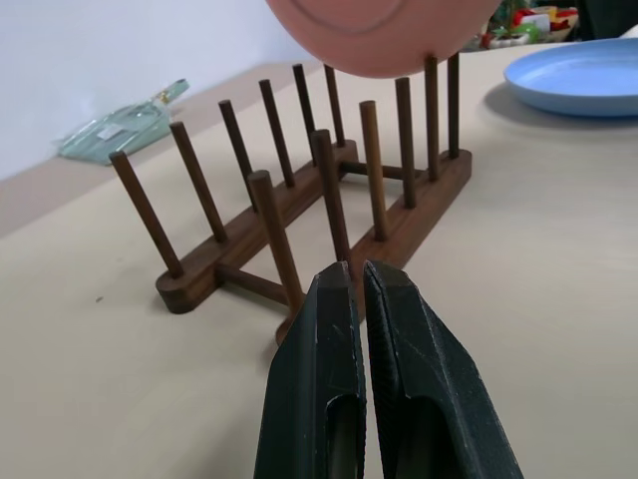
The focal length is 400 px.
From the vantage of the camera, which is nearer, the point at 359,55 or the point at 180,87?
the point at 359,55

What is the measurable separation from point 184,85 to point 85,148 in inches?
7.24

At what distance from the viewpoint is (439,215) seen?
26.4 cm

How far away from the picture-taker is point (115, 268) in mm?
288

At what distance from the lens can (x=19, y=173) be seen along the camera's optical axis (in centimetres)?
54.3

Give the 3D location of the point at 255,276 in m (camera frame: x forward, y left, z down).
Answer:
(0.230, 0.037, 0.020)

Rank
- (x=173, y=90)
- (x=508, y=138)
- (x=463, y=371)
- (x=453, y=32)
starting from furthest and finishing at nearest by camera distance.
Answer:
(x=173, y=90), (x=508, y=138), (x=453, y=32), (x=463, y=371)

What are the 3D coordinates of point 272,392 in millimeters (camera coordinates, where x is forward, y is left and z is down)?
(65, 8, 25)

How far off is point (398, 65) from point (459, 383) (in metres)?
0.230

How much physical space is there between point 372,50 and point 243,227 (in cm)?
14.4

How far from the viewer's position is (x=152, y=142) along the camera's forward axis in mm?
544

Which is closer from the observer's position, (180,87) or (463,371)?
(463,371)

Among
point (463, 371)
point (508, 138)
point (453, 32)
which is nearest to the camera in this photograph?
point (463, 371)

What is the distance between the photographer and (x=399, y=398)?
6.2 cm

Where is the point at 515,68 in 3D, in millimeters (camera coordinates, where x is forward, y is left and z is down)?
(443, -223, -197)

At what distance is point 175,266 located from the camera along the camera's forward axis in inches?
9.27

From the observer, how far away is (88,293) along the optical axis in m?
0.267

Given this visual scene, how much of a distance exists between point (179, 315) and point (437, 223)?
0.173 m

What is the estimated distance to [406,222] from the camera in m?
0.239

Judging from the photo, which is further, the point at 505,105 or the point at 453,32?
the point at 505,105

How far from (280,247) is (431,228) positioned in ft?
0.432

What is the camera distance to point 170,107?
70.0 cm
